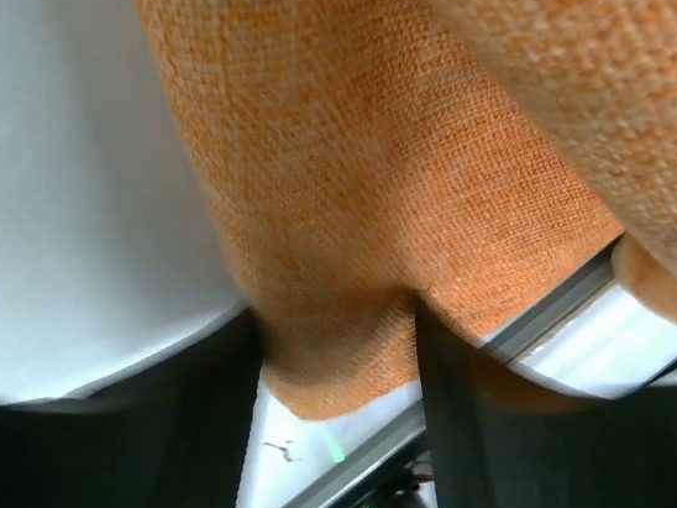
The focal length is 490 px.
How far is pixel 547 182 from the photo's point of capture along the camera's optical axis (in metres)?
0.14

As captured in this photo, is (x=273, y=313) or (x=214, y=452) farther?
(x=273, y=313)

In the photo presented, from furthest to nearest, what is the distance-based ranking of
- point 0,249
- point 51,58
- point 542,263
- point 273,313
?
1. point 542,263
2. point 273,313
3. point 0,249
4. point 51,58

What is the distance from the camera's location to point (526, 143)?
125 mm

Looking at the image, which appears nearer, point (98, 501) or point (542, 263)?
point (98, 501)

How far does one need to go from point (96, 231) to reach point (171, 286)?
2.8 centimetres

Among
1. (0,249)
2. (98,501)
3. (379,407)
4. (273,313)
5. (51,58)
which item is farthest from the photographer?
(379,407)

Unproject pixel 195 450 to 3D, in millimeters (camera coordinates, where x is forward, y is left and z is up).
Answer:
(84, 24, -33)

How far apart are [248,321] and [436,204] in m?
0.06

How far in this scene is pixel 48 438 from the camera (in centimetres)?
4.8

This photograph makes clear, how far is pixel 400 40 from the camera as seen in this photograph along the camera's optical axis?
9.1 cm

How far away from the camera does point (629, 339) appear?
404mm

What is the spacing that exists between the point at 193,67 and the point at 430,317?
0.08 m

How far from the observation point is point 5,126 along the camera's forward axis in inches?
3.35

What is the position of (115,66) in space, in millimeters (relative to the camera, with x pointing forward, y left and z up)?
(86, 39, 33)

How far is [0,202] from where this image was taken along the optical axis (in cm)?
9.4

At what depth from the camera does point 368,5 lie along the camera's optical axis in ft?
0.27

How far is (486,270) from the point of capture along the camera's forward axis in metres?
0.15

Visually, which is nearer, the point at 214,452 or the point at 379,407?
the point at 214,452

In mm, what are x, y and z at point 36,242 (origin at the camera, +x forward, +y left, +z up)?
(104, 63, 2)

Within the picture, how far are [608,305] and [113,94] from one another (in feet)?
1.09
